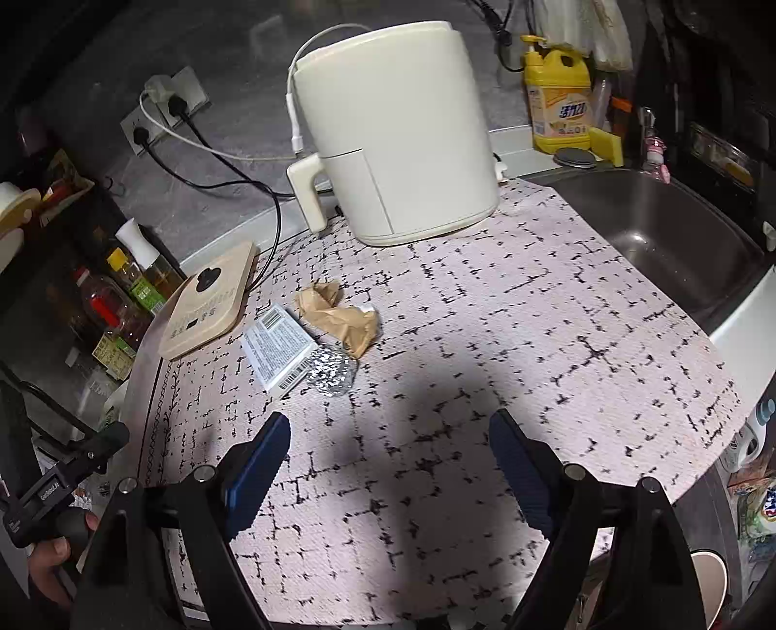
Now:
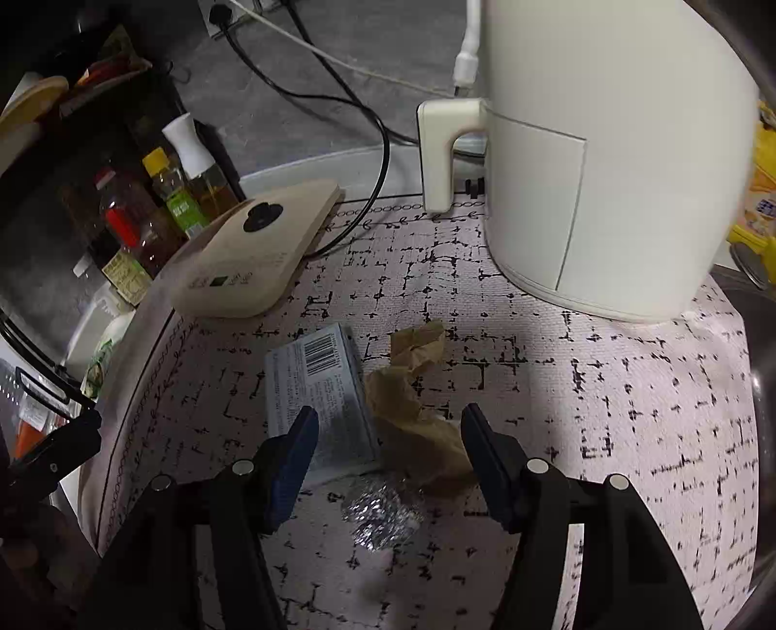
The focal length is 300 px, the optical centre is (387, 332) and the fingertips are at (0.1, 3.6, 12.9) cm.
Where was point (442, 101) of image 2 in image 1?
[298, 162]
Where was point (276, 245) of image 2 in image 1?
[225, 288]
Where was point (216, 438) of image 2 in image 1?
[219, 409]
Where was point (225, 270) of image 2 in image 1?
[194, 316]
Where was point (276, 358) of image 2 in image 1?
[246, 335]
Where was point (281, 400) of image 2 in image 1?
[256, 351]
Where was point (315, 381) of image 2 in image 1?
[272, 330]
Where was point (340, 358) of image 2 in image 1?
[283, 314]
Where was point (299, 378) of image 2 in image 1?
[263, 334]
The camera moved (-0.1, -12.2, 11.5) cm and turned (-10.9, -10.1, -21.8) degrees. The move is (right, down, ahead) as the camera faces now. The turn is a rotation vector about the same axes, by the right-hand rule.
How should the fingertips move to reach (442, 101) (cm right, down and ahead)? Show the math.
Match in image 1: (298, 162)
Lens distortion: noticeable, but triangulation still works here
Corrected for the turn = (298, 162) rotated by (10.9, 10.1, 21.8) degrees = (432, 67)
Parallax in y = 67 - 101 = -34 px
Pixels from centre = 67 - 332 = -265 px
Depth = (focal length × move down - pixels from centre × move ahead) / parallax = (300 × (-12.2) - (-265) × 11.5) / (-34) = (-3660 - (-3047.5)) / (-34) = -612.5 / (-34) = 18.0 cm
Right of the camera ≈ 4.2 cm
Down from the camera ≈ -18.2 cm
Offset = (right, down, depth) - fingertips = (4.2, -18.2, 18.0) - (0.1, 3.6, 12.9) = (4.1, -21.8, 5.1) cm
Between the fingers? no
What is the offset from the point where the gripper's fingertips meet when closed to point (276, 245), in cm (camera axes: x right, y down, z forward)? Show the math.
Match in image 1: (225, 288)
Lens distortion: too large to triangulate
Estimated depth ≈ 28.6 cm
Right of the camera ≈ -11.5 cm
Down from the camera ≈ -9.0 cm
Offset = (right, down, depth) - fingertips = (-11.5, -9.0, 28.6) - (0.1, 3.6, 12.9) = (-11.6, -12.6, 15.7) cm
Between the fingers? no
